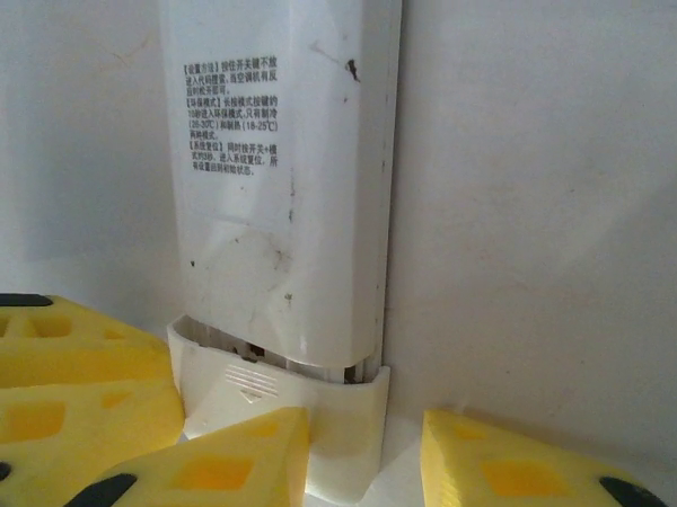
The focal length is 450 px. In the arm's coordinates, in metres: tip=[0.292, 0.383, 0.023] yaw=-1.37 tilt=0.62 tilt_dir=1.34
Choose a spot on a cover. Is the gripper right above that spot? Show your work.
Cover: at (339, 434)
Where the gripper would land: (365, 428)
Error right in the image ~ -0.003 m
Error up in the image ~ 0.001 m
Image right, in the arm's axes = (cos(yaw), sin(yaw)) = (cos(-1.37), sin(-1.37)) = (0.199, -0.980)
Image up, in the arm's axes = (-sin(yaw), cos(yaw)) = (0.980, 0.199)
Move = error right * image right + error up * image up = -0.003 * (0.199, -0.980) + 0.001 * (0.980, 0.199) = (0.000, 0.003) m
Target = tip + move = (0.292, 0.383) + (0.000, 0.003) = (0.292, 0.386) m
Length of the move = sqrt(0.000**2 + 0.003**2) = 0.003 m
Lined up (within 0.02 m)? 0.003 < 0.02, so yes
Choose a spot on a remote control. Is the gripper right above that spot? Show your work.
Remote control: at (282, 169)
Where the gripper would land: (365, 428)
Error right in the image ~ -0.011 m
Error up in the image ~ 0.053 m
Image right, in the arm's axes = (cos(yaw), sin(yaw)) = (cos(-1.37), sin(-1.37)) = (0.199, -0.980)
Image up, in the arm's axes = (-sin(yaw), cos(yaw)) = (0.980, 0.199)
Move = error right * image right + error up * image up = -0.011 * (0.199, -0.980) + 0.053 * (0.980, 0.199) = (0.050, 0.021) m
Target = tip + move = (0.292, 0.383) + (0.050, 0.021) = (0.342, 0.404) m
Length of the move = sqrt(0.050**2 + 0.021**2) = 0.054 m
Lined up (within 0.02 m)? 0.054 >= 0.02, so no
